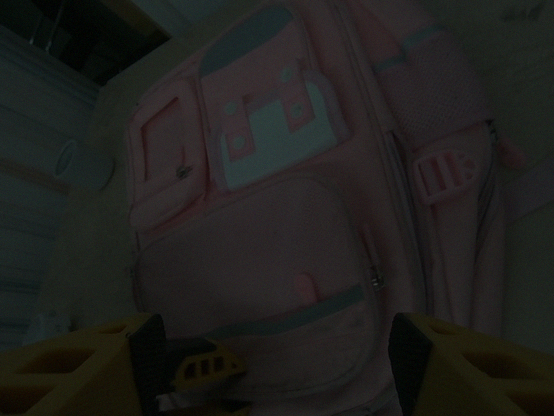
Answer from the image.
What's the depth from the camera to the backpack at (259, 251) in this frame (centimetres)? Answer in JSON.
{"value_cm": 24.5}
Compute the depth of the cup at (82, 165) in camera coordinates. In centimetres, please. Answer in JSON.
{"value_cm": 57.5}
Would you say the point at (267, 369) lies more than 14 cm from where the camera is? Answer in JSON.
{"value": true}
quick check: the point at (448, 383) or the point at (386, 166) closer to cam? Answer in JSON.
{"value": "point at (448, 383)"}
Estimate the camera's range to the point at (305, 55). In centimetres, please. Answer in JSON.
{"value_cm": 28.9}
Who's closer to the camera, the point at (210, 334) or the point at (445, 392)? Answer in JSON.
{"value": "point at (445, 392)"}
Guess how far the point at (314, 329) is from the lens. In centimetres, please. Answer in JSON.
{"value_cm": 20.9}
